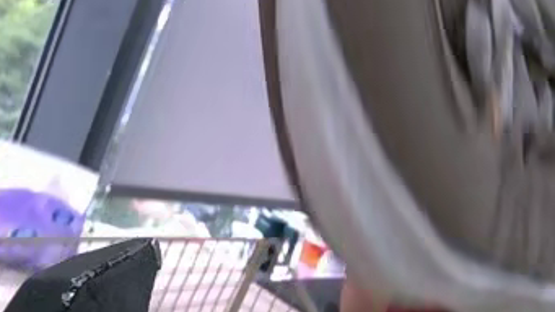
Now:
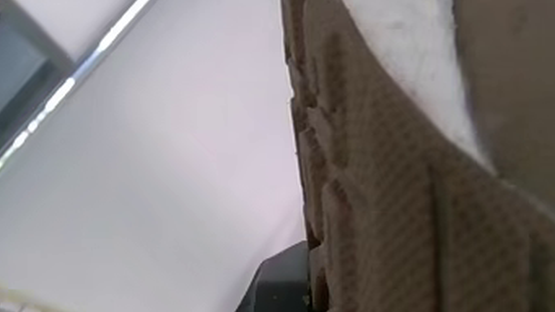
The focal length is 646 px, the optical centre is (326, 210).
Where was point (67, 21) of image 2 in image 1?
out of view
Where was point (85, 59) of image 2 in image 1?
out of view
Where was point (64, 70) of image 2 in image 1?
out of view
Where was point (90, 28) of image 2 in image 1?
out of view
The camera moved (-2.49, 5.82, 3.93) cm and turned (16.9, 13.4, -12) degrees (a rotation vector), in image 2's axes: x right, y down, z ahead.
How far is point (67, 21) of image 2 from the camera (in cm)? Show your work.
Same point in image 1: out of view, so can't triangulate
Depth ≈ 106.4 cm
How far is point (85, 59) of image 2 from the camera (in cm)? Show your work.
Same point in image 1: out of view, so can't triangulate
Depth ≈ 112.0 cm
